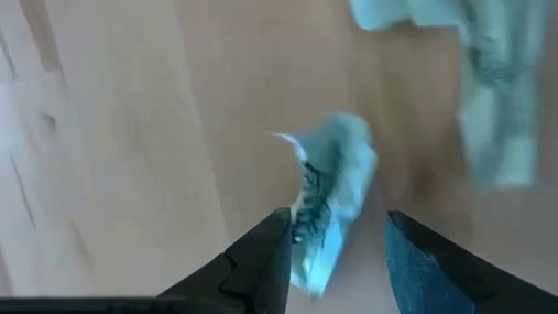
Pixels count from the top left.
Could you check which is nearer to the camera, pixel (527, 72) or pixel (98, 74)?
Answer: Pixel (527, 72).
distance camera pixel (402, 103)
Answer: 103 mm.
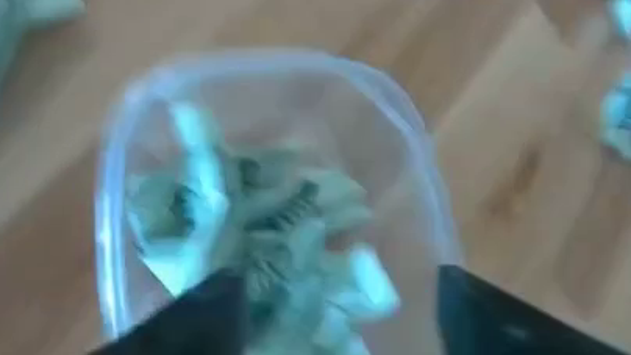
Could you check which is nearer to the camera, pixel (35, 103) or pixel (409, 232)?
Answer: Pixel (35, 103).
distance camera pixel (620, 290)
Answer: 282 mm.
